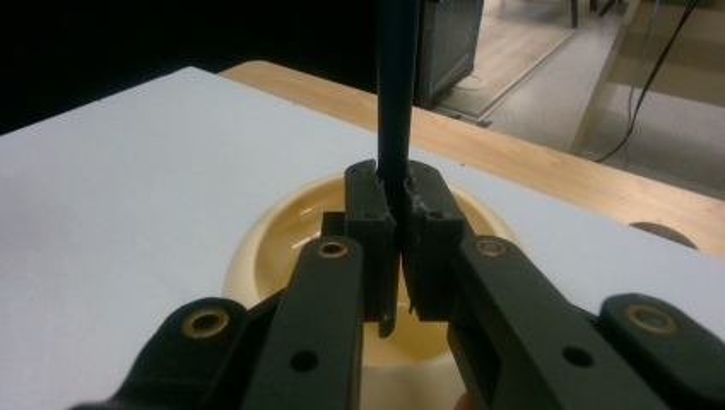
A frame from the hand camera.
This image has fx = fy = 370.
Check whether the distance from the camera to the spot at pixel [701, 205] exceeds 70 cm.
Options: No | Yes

No

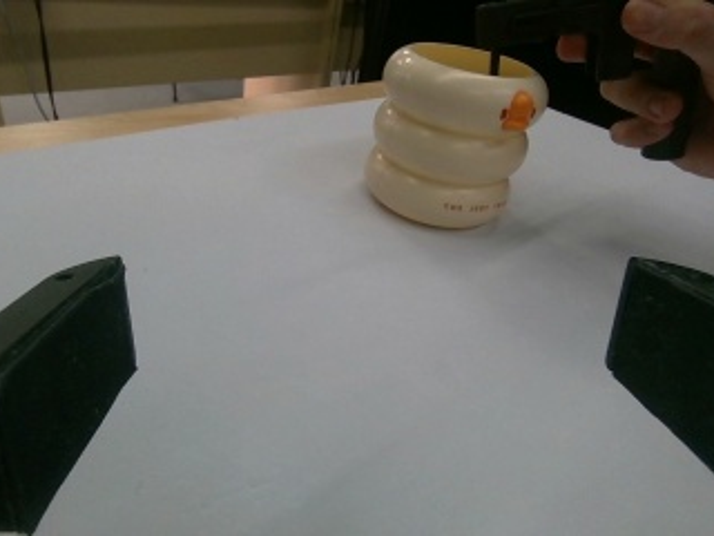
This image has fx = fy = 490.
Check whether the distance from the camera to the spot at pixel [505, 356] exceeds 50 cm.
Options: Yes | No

No

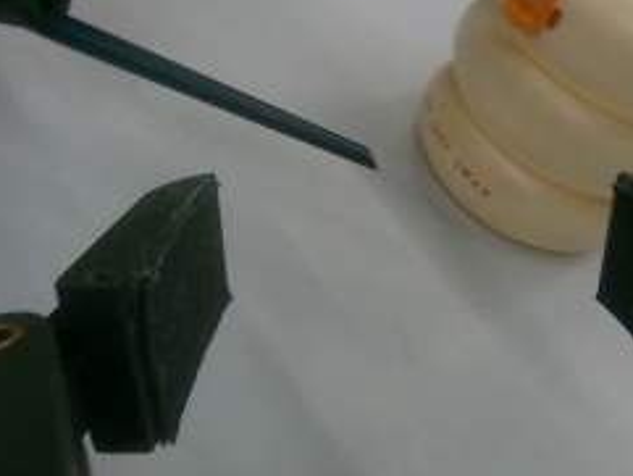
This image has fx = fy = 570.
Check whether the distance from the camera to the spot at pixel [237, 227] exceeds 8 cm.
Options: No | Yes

Yes

